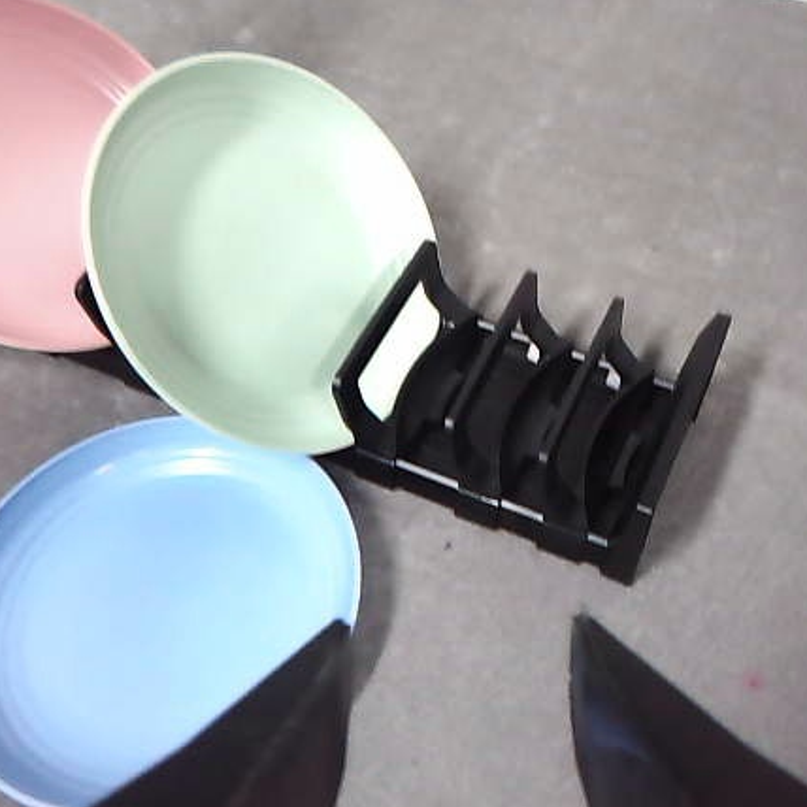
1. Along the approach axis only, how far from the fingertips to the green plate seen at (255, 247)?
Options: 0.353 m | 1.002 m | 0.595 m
0.353 m
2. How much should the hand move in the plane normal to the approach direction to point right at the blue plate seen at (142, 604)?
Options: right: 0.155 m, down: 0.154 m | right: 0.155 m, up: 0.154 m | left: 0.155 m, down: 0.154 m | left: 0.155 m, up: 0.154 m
left: 0.155 m, down: 0.154 m
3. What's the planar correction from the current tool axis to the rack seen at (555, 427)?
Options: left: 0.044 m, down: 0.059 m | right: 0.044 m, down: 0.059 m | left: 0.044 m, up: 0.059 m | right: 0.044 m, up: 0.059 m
right: 0.044 m, down: 0.059 m
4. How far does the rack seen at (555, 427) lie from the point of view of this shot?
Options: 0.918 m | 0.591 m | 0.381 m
0.381 m
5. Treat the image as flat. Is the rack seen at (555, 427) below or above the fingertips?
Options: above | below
above
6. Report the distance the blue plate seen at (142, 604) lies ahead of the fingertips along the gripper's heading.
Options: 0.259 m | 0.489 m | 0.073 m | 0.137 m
0.259 m
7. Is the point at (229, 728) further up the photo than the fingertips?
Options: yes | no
no
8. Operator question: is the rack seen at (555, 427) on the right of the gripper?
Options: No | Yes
Yes
